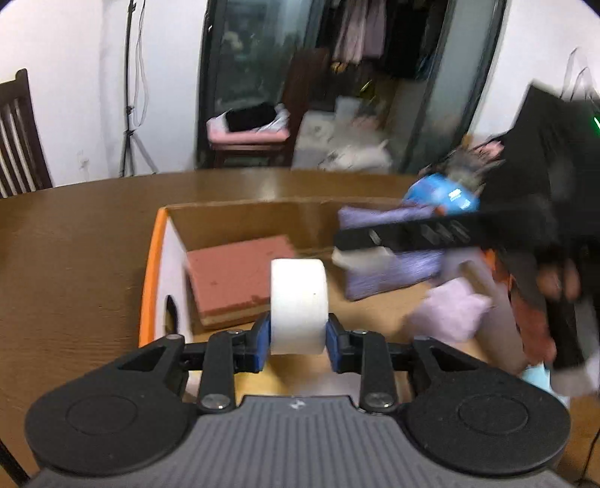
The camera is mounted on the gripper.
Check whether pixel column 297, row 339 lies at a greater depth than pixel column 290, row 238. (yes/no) No.
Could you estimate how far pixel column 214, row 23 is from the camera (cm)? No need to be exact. 110 centimetres.
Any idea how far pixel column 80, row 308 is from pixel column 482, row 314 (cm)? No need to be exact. 40 centimetres.
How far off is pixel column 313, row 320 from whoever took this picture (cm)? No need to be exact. 14 centimetres.
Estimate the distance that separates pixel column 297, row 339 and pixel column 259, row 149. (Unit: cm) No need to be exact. 131 centimetres.
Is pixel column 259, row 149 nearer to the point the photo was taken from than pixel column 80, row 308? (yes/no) No.
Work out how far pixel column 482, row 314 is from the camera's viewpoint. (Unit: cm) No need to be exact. 25 centimetres.
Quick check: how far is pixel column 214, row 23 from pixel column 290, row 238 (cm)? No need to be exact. 155 centimetres.
